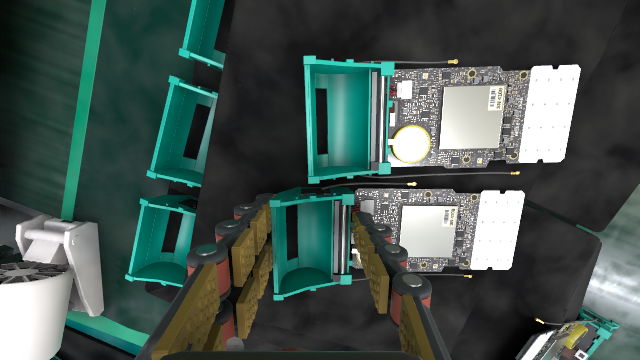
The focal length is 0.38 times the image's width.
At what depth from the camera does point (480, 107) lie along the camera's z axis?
0.170 meters

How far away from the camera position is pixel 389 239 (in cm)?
15.0

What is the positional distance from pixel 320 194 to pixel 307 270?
0.064 metres

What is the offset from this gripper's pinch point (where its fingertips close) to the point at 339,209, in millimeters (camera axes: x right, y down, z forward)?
(17, -16, 11)

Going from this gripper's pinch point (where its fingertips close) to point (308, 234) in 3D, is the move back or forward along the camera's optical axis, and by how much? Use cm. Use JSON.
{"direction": "forward", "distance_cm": 2.8}

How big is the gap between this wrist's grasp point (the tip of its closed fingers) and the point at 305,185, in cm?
4.1

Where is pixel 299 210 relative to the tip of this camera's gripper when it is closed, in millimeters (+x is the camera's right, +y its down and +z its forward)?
(-11, -14, 23)

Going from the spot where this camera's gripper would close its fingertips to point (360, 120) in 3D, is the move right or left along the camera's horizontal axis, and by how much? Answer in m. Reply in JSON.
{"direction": "right", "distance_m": 0.030}

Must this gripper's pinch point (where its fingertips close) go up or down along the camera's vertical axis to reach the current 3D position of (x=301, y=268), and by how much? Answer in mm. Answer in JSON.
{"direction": "down", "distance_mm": 32}

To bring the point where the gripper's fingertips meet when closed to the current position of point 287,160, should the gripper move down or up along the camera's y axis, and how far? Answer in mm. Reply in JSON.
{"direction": "up", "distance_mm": 49}

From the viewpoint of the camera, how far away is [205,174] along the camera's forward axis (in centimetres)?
17.7

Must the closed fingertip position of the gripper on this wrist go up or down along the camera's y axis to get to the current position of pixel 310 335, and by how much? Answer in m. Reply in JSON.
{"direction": "down", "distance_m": 0.097}

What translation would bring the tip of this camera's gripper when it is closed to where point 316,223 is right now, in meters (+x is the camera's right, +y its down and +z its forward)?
(0.001, -0.004, 0.024)

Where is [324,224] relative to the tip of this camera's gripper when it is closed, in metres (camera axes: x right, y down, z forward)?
(0.007, -0.004, 0.020)

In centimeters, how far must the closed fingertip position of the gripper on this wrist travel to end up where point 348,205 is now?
3.1

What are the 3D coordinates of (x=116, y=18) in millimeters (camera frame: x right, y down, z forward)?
(-157, -125, 201)

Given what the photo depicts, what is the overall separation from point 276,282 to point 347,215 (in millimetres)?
63

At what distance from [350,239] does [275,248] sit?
0.177 feet

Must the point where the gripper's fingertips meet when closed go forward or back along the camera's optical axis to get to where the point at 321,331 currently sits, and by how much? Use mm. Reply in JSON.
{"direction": "forward", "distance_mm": 55}

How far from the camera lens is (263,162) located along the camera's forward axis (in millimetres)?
180
